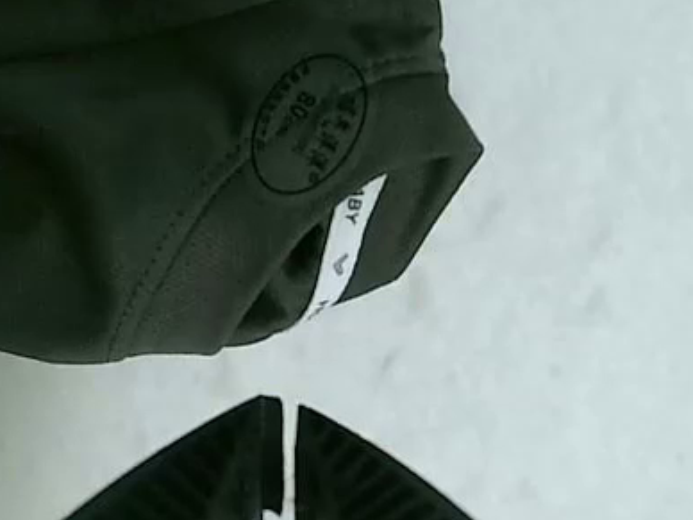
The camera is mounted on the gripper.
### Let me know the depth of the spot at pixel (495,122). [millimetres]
About 194 millimetres.

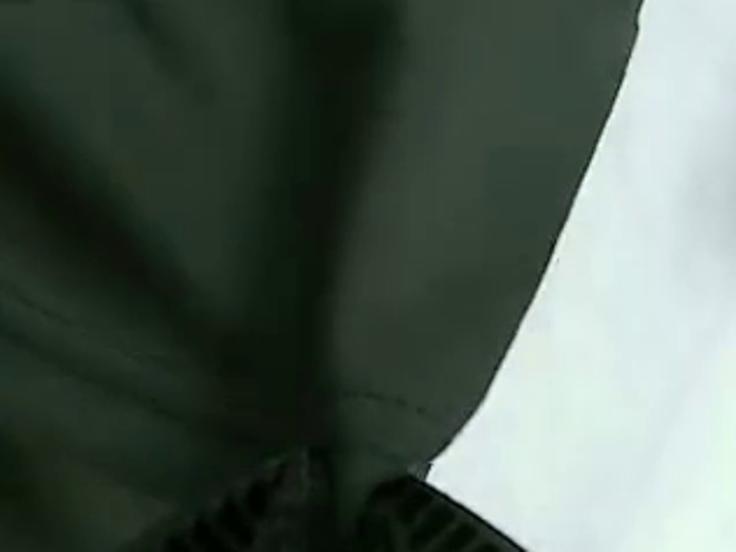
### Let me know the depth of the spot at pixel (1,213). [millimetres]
About 179 millimetres.

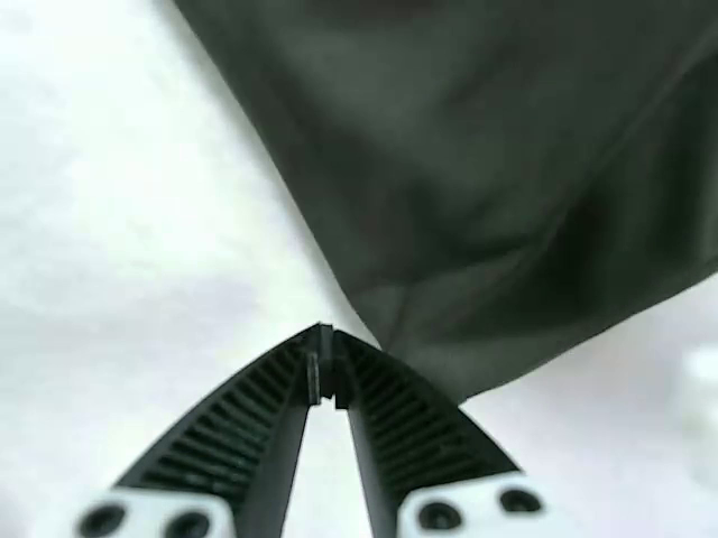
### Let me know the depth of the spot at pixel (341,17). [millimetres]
About 146 millimetres.

